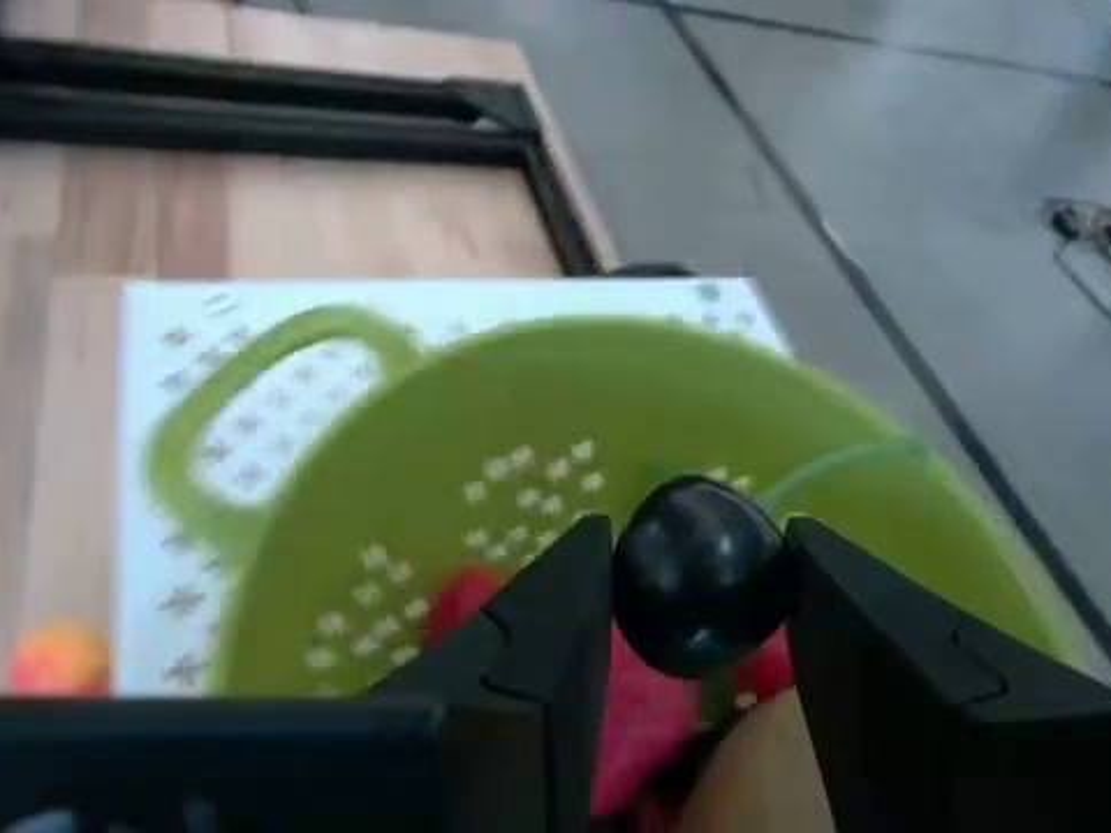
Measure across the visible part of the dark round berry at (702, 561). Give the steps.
Physical span ≈ 2.7 cm
Edge pixels: (702, 477), (702, 676)
Span in the image = 676 - 477 = 199 px
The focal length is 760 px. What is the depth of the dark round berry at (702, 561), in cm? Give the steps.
Distance from the camera = focal length * physical span / span in the image = 760 * 2.7 / 199 = 10.3 cm
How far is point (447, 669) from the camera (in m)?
0.06
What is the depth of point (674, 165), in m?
2.12
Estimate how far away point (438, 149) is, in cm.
50.4
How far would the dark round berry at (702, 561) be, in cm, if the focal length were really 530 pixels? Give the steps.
Distance from the camera = focal length * physical span / span in the image = 530 * 2.7 / 199 = 7.2 cm
